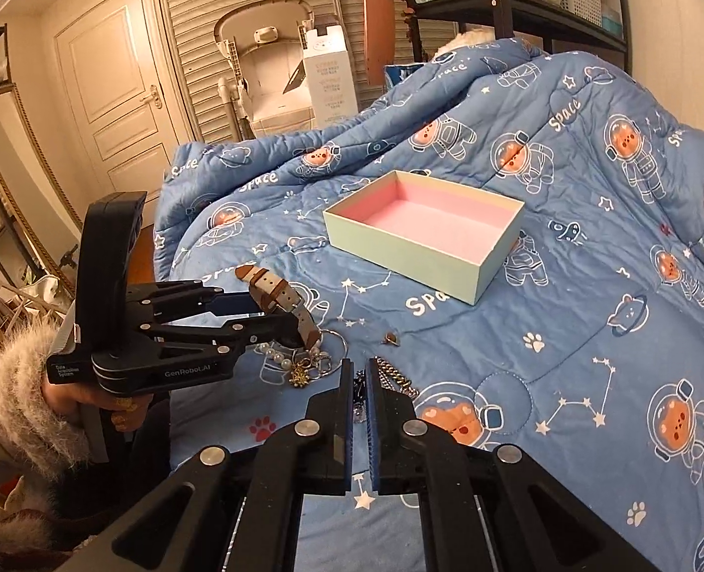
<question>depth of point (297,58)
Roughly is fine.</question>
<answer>~121 cm</answer>
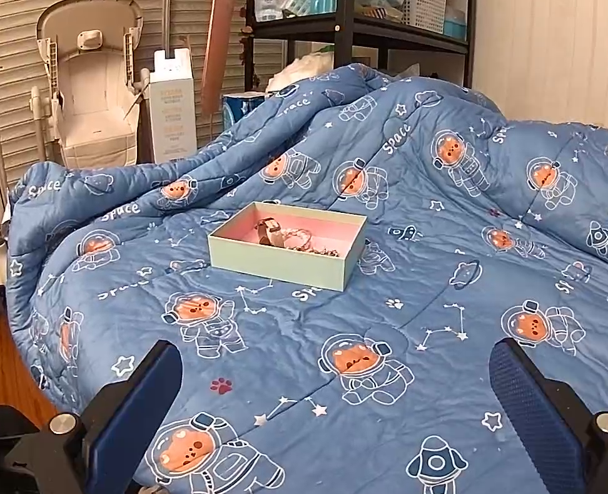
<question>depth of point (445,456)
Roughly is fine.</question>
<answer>~27 cm</answer>
